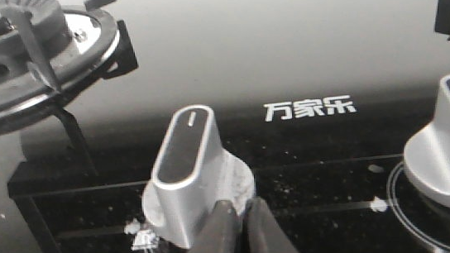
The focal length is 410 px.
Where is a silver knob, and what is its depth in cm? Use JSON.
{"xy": [195, 174], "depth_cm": 13.5}
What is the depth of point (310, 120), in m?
0.22
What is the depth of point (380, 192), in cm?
17.0
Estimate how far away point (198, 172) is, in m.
0.14
